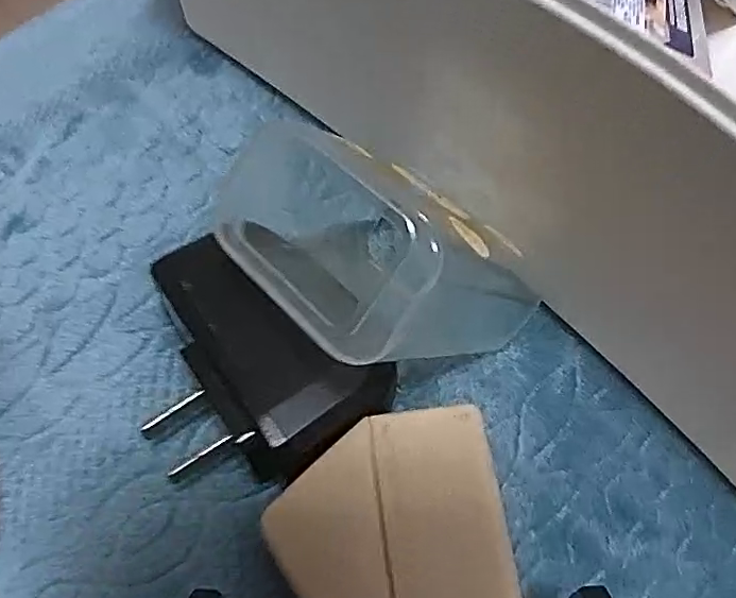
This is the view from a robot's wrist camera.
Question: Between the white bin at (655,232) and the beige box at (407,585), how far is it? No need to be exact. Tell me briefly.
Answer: Best guess: 8 centimetres.

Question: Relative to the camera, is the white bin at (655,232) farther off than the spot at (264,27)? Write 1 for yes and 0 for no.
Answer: 0

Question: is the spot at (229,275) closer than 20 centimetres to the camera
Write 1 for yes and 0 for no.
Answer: 1

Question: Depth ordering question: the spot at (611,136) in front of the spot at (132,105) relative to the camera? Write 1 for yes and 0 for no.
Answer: 1

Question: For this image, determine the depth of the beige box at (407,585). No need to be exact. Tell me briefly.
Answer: Maybe 10 centimetres.

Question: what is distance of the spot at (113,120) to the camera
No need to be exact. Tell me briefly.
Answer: 20 centimetres from the camera.

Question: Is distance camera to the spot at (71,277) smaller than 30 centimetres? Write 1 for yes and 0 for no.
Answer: 1

